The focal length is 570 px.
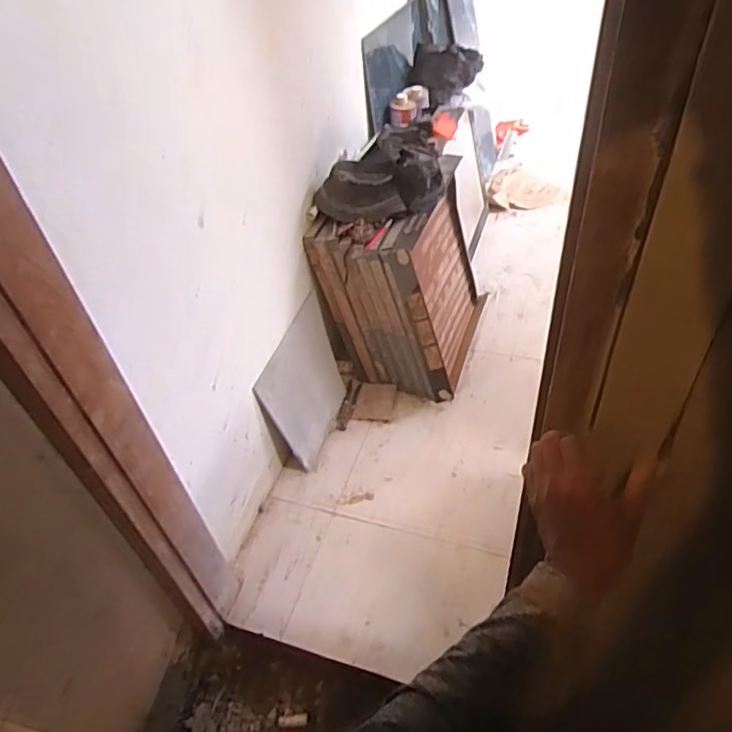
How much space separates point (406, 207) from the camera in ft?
5.741

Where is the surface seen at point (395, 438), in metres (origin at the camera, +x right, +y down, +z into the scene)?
(0.102, 0.250, 1.961)

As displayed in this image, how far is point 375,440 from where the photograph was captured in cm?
196.0

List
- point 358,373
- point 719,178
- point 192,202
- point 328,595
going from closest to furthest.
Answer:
point 719,178
point 192,202
point 328,595
point 358,373

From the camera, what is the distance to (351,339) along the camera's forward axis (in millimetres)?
2013

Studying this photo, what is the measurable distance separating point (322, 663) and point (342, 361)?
99.8 cm

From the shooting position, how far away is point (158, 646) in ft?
4.396

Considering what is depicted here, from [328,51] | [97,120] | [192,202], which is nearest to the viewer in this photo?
[97,120]

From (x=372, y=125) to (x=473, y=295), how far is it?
787 mm

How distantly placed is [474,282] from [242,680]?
5.547 feet

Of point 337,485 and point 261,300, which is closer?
point 261,300

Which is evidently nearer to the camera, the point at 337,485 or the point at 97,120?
the point at 97,120

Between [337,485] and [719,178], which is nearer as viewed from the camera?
[719,178]

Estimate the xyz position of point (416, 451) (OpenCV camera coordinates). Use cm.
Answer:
(16.8, 28.5, 191.8)

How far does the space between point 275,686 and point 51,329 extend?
111.8cm

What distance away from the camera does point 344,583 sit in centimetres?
158.0

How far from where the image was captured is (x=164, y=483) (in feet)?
3.903

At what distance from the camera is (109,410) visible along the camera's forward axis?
1.002 meters

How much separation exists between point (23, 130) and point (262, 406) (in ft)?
3.302

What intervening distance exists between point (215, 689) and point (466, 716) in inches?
55.17

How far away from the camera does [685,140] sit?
0.327 meters

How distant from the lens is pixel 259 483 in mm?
1759

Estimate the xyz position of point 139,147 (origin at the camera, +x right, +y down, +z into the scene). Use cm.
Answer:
(-42.5, -41.1, 107.5)
